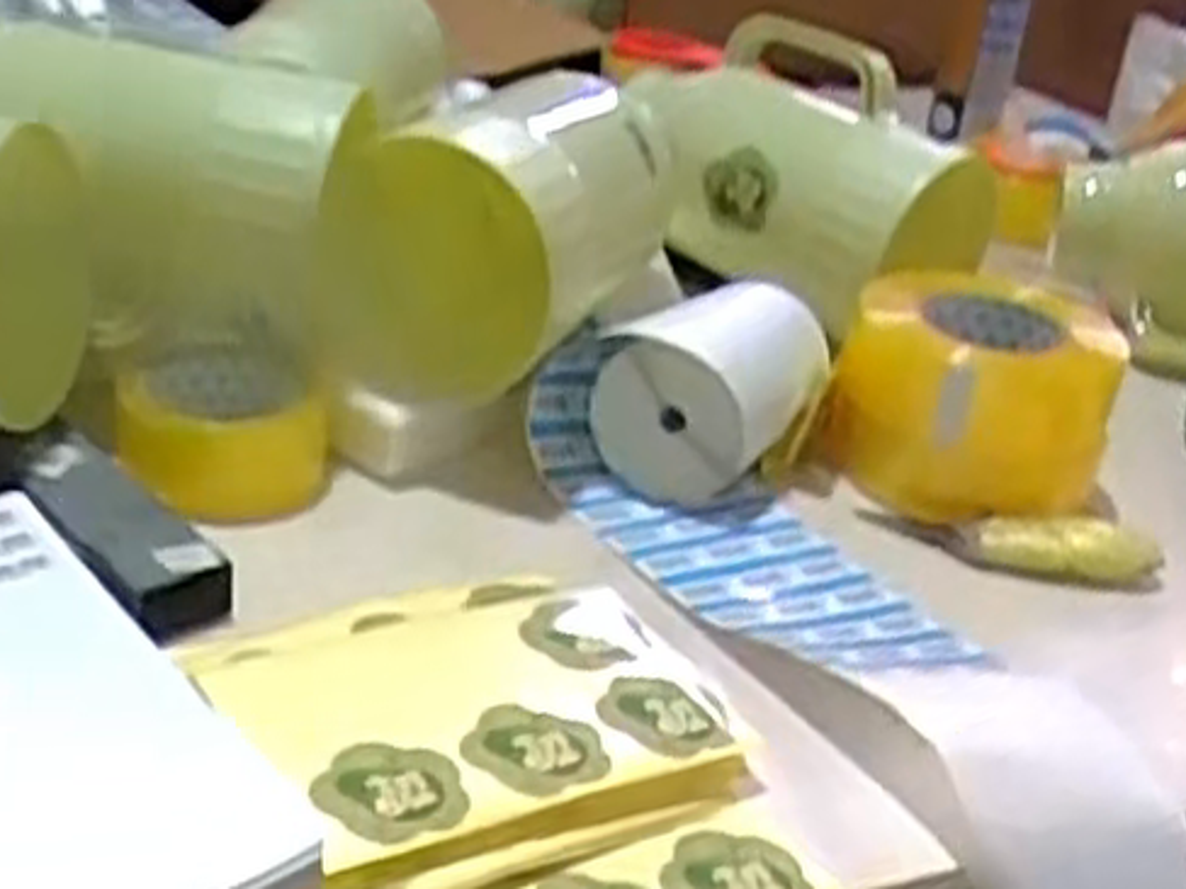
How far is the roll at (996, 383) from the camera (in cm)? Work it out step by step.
Opposite edges: (830, 386), (1121, 384)
Physical size ≈ 15.7 cm
Apparent size = √((1121 − 830)² + (386 − 384)²) = 291 px
Focal length ≈ 1650 px
Distance from the camera = focal length × physical size ÷ apparent size = 1650 × 15.7 ÷ 291 = 89.0 cm
